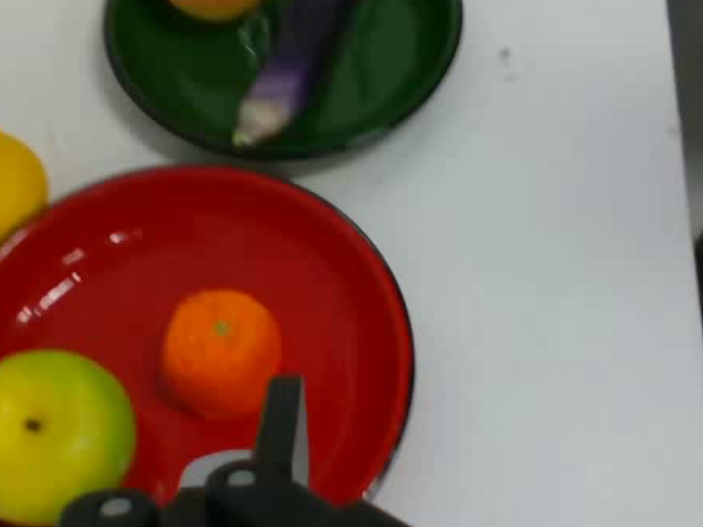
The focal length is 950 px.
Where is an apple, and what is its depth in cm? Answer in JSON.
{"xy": [43, 434], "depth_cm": 45.0}
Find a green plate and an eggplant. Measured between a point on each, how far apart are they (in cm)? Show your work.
Green plate: pixel (187, 70), depth: about 61.0 cm
Eggplant: pixel (279, 95), depth: about 55.8 cm
Offset across the image: about 6.8 cm
Depth offset = 61.0 - 55.8 = 5.2 cm
Straight-line distance = sqrt(offset across the image^2 + depth offset^2) = sqrt(6.8^2 + 5.2^2) = 8.6 cm
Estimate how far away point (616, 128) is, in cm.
59.6
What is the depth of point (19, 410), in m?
0.45
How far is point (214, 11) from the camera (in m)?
0.60
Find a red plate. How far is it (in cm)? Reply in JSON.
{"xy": [89, 280], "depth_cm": 54.0}
